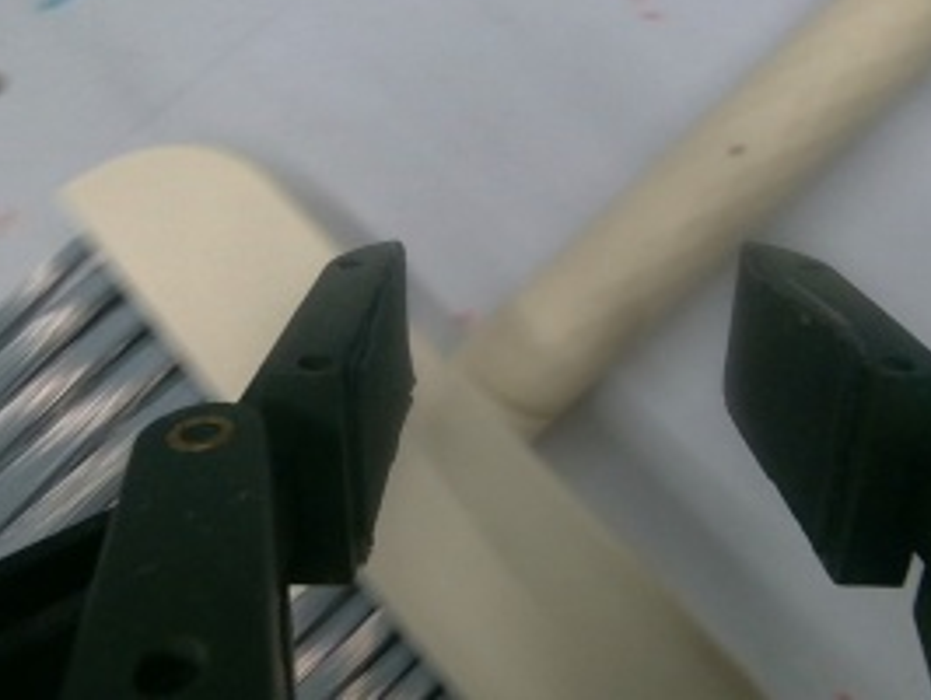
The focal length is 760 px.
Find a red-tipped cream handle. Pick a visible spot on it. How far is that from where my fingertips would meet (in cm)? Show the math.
Where the fingertips would meet: at (570, 324), depth ≈ 11.2 cm
Red-tipped cream handle: at (862, 47), depth ≈ 14.3 cm
Ahead = object depth - fingertip depth = 14.3 - 11.2 = 3.1 cm
Right of the fingertips ≈ 5.8 cm
Down from the fingertips ≈ -5.0 cm
Distance = √(ahead² + right² + down²) = √(3.1² + 5.8² + (-5.0)²) = 8.3 cm
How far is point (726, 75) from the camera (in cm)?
16.3
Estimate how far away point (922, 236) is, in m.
0.148
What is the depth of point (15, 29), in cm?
17.9
